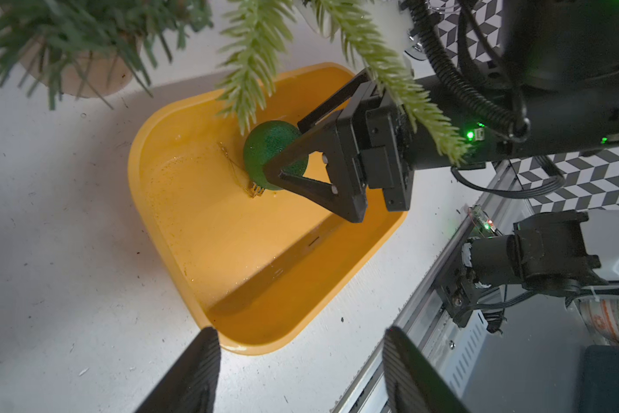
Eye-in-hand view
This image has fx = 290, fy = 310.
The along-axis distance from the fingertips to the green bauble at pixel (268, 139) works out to 155 mm.
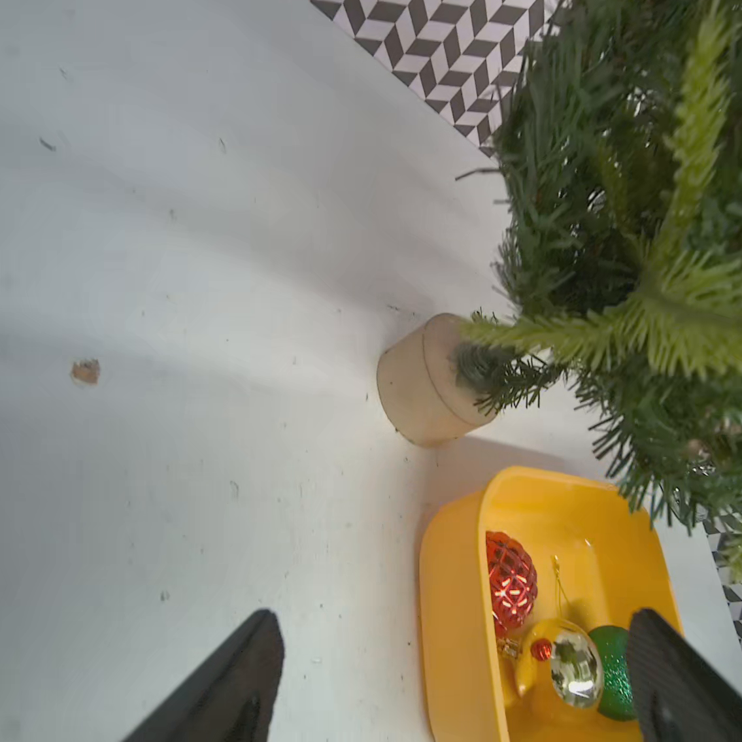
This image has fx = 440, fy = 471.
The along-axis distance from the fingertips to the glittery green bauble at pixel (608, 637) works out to 155 mm.
